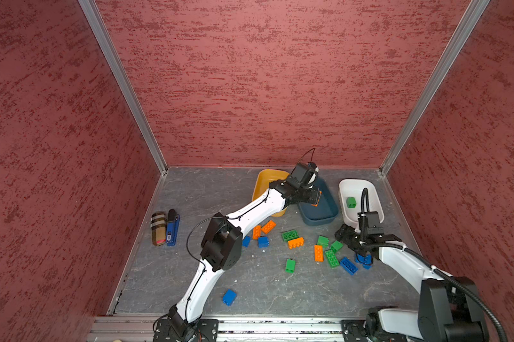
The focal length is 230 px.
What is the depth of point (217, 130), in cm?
108.7
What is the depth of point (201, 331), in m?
0.75
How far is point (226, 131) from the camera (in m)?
1.09
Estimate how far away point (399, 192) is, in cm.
117.0
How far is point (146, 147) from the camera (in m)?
1.11
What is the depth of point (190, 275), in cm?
87.7
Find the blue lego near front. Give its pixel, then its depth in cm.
(229, 296), 83.1 cm
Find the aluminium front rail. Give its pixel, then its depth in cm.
(235, 333), 76.5 cm
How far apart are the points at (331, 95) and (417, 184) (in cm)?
54.4
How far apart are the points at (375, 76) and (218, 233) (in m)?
0.83
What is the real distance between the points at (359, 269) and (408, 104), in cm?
72.7
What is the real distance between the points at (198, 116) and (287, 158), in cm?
49.1
